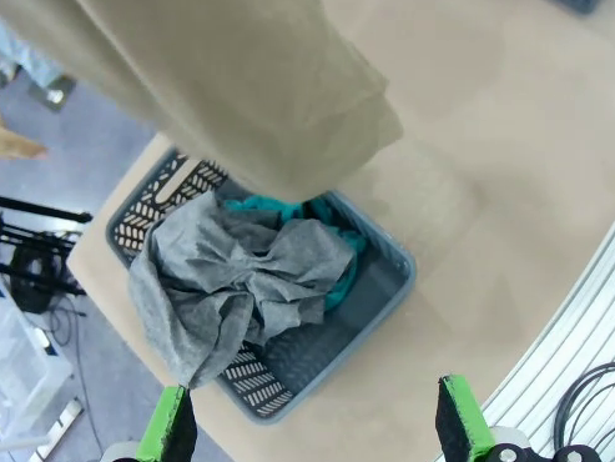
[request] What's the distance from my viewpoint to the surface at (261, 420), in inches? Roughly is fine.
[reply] 16 inches
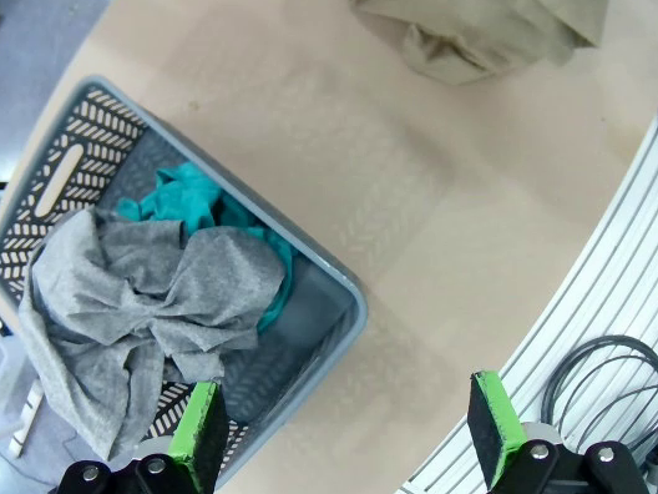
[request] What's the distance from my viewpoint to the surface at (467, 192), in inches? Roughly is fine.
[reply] 16 inches
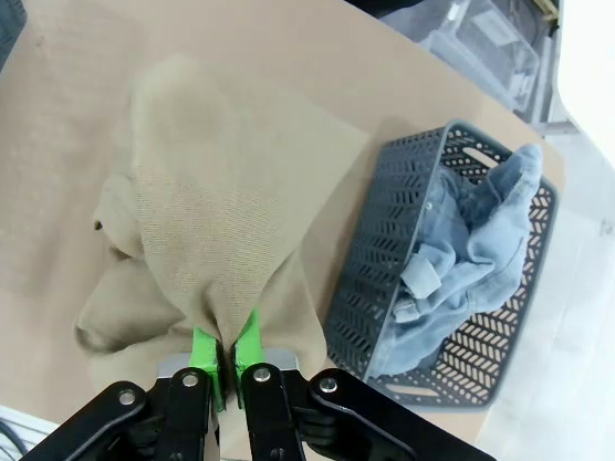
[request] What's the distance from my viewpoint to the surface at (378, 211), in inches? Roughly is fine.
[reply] 18 inches
